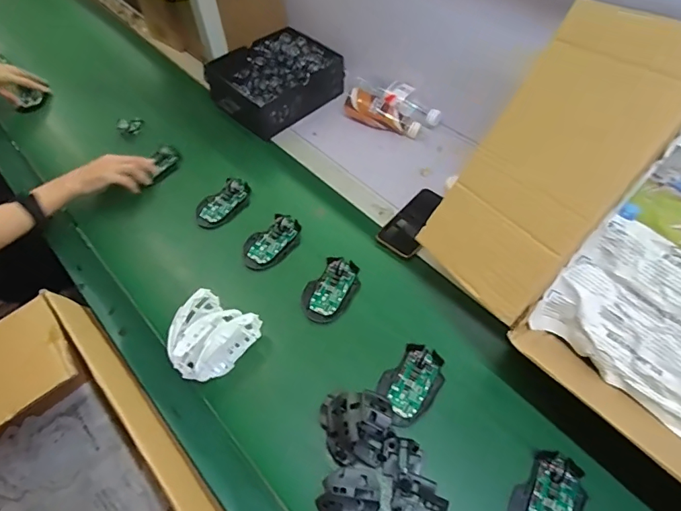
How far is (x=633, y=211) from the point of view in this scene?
50.8 centimetres

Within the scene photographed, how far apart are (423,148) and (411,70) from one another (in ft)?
0.657

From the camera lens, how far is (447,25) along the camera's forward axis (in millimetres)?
885

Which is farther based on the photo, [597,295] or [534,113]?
[597,295]

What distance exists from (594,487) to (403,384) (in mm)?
255

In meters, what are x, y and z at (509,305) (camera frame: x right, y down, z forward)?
(0.193, 0.057, 0.511)

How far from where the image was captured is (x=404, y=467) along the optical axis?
559 mm

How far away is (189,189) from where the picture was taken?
870 mm

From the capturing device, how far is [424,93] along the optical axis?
3.197 ft

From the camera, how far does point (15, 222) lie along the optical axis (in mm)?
726

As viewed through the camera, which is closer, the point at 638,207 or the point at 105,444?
the point at 638,207

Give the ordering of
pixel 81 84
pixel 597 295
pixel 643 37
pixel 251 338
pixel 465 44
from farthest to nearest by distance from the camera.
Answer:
pixel 81 84 → pixel 465 44 → pixel 251 338 → pixel 597 295 → pixel 643 37

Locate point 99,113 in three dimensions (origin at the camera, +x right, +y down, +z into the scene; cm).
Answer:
(-60.6, -35.8, 112.2)

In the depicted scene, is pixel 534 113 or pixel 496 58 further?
pixel 496 58

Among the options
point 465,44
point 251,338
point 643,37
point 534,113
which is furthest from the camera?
point 465,44

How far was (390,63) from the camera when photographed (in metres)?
1.003

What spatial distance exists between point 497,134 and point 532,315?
8.95 inches

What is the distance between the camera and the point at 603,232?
1.710 feet

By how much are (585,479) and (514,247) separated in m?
0.306

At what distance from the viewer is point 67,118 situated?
1078mm

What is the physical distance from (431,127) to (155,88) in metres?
0.732

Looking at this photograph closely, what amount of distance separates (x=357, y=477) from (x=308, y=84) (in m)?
0.725

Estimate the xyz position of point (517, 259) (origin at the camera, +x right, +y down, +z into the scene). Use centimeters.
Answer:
(19.7, 0.4, 49.6)
